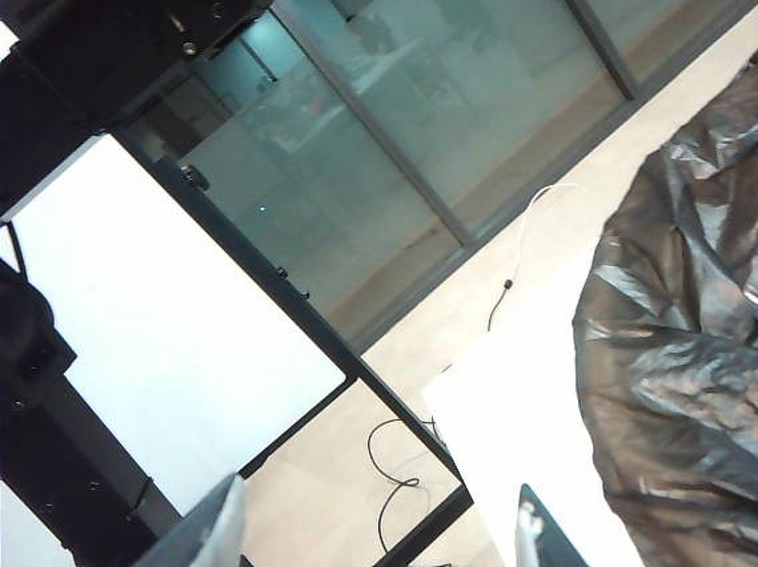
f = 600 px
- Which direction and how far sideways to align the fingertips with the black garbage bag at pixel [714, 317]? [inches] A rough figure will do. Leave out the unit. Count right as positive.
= 3
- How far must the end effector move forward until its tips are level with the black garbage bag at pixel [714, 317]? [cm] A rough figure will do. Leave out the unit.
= 5
